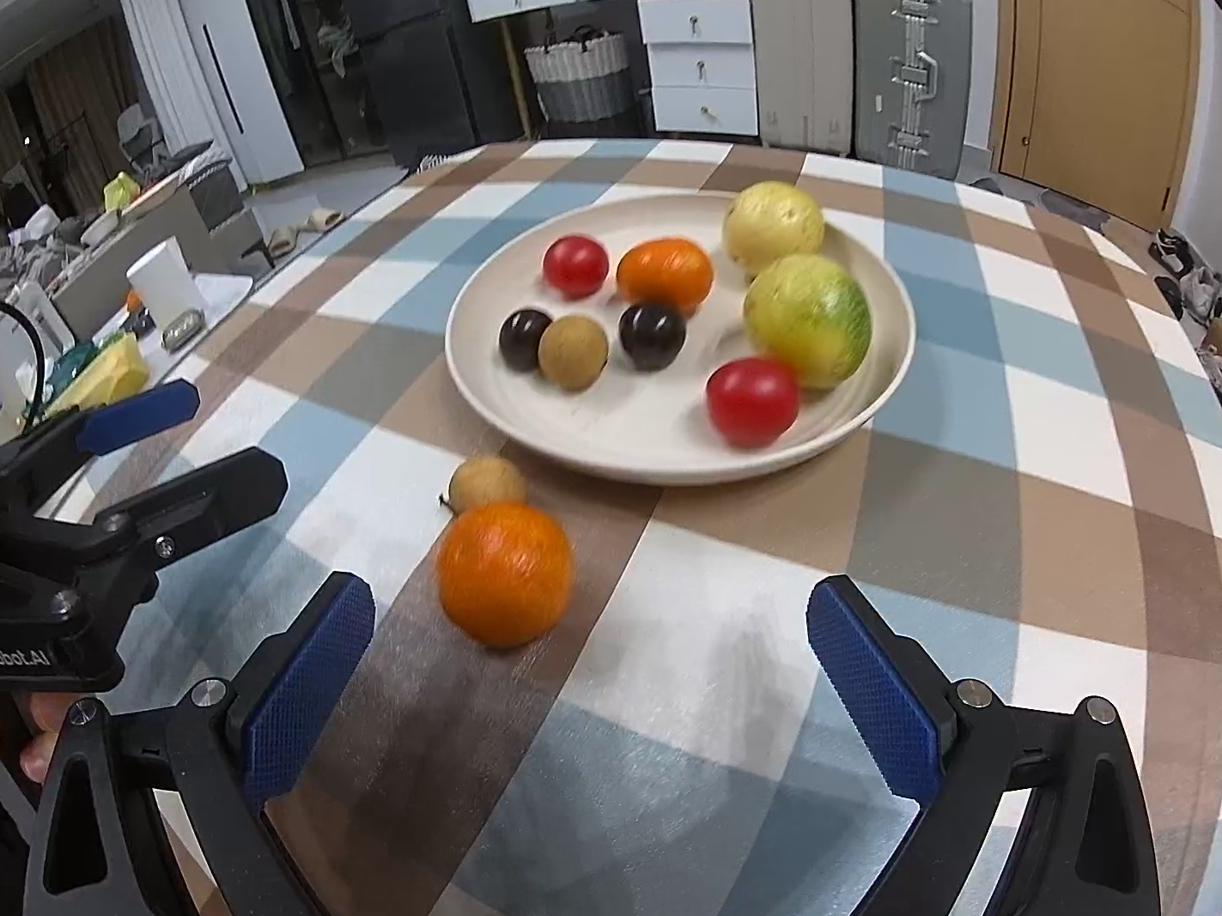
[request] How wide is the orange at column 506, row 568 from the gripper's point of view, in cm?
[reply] 4
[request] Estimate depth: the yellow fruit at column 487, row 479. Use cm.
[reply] 17
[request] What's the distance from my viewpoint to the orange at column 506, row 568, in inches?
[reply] 5
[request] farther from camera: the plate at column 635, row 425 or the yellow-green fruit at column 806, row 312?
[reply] plate
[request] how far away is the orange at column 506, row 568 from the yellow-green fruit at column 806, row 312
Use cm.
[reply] 13
